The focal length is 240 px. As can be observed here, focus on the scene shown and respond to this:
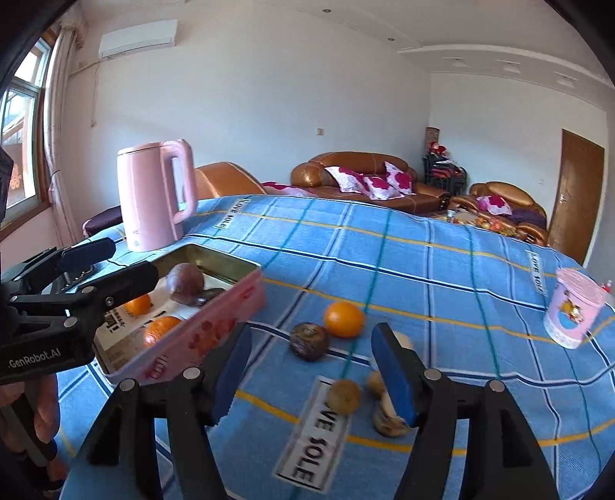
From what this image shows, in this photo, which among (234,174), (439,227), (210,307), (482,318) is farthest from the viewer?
(234,174)

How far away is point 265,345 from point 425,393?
171 mm

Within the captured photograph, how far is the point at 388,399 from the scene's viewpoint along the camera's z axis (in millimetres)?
134

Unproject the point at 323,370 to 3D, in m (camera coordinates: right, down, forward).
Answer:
(0.012, 0.091, 0.190)

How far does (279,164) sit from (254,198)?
2.175 meters

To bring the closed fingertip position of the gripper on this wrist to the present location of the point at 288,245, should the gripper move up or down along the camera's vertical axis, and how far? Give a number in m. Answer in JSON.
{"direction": "up", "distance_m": 0.067}

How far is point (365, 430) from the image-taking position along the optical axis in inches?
5.43

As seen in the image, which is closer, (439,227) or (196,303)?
(196,303)

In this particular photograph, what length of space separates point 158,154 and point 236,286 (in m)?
0.335

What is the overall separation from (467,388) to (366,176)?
2768 mm

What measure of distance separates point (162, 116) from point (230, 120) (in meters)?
0.702

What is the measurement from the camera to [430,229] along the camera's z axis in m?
0.370

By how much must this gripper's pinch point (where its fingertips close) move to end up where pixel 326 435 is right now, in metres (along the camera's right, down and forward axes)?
(0.011, 0.085, 0.007)

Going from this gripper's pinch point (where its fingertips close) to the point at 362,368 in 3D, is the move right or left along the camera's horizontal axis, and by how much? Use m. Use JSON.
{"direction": "right", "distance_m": 0.045}

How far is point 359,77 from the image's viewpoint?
7.948 ft

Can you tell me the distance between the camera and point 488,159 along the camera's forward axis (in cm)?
276.9

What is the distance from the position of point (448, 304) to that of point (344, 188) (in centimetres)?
209.6

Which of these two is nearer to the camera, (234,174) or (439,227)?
(439,227)

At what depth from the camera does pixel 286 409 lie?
154 mm

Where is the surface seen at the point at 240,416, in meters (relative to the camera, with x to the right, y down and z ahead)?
(-0.052, 0.112, 0.144)

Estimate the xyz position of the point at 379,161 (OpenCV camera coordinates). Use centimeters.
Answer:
(91.4, -136.9, 283.2)

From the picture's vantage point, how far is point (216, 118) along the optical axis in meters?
1.862

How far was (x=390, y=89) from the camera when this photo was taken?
275.1 cm

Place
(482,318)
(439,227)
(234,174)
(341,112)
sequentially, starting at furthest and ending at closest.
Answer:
(341,112)
(234,174)
(439,227)
(482,318)

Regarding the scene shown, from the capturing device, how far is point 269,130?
220.3 cm

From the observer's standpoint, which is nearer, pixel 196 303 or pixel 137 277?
pixel 137 277

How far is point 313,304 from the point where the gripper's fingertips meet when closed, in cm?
14.0
